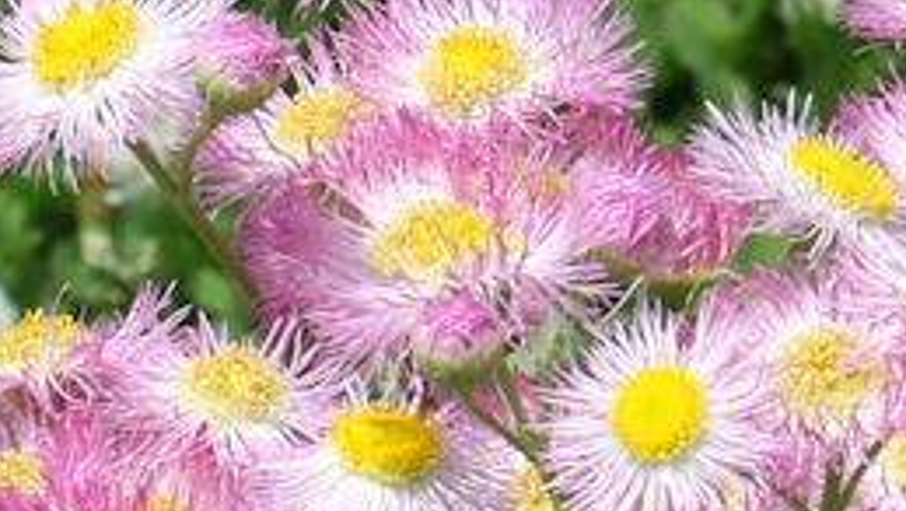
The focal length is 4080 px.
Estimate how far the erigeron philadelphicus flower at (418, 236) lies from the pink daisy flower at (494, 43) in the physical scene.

It comes to 24mm.

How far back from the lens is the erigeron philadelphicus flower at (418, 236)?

I'd estimate 293mm.

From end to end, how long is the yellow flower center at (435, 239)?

Probably 11mm.

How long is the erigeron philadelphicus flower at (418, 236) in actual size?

I'd say 24mm.

